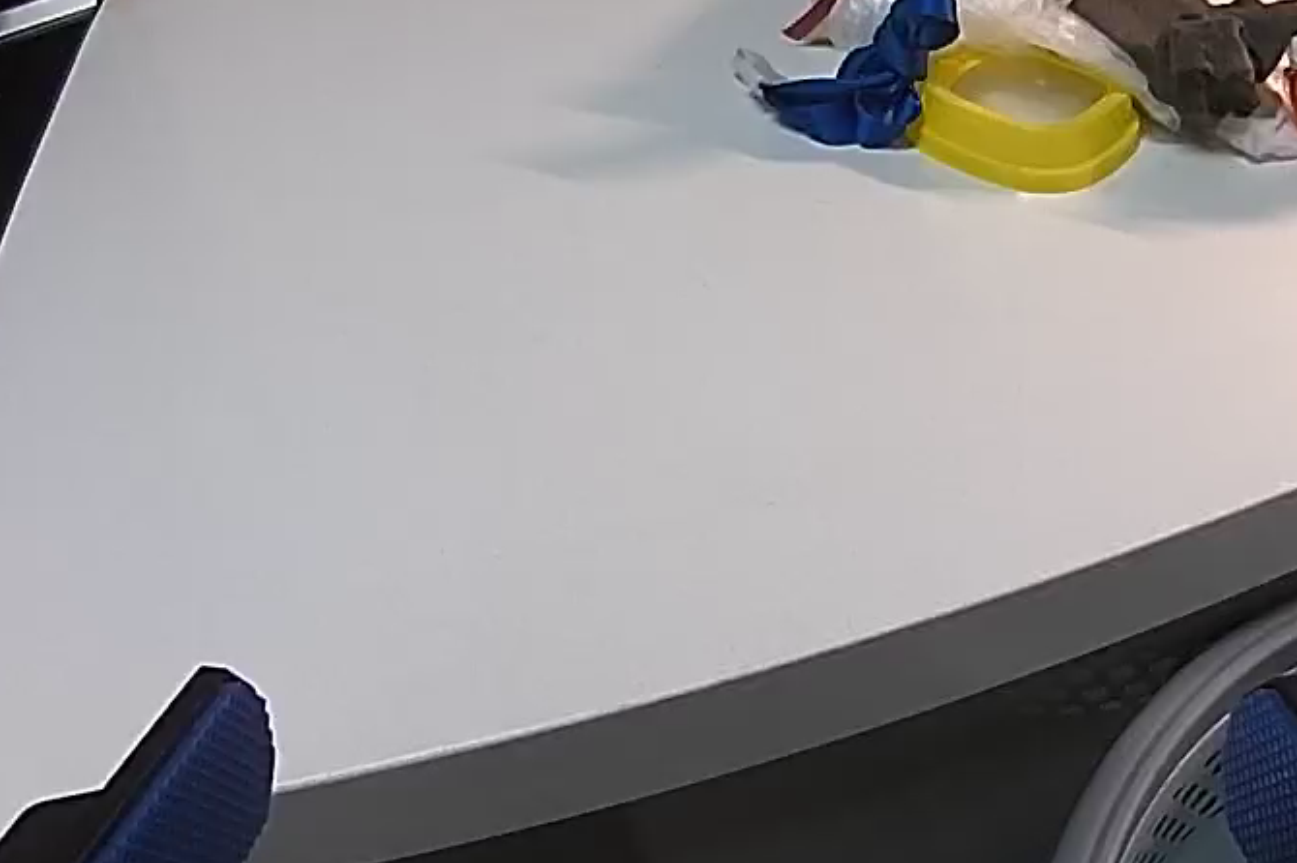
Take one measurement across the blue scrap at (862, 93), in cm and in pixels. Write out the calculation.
True size ≈ 6.2 cm
Opposite edges: (801, 135), (959, 29)
Size in pixels = sqrt((959 - 801)^2 + (135 - 29)^2) = 190 px
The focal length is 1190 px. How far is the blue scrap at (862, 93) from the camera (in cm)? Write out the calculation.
Depth = focal length * true size / size in pixels = 1190 * 6.2 / 190 = 38.8 cm
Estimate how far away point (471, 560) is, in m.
0.25
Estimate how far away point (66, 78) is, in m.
0.48
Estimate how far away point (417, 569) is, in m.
0.25
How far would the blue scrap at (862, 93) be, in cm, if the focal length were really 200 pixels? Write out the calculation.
Depth = focal length * true size / size in pixels = 200 * 6.2 / 190 = 6.5 cm
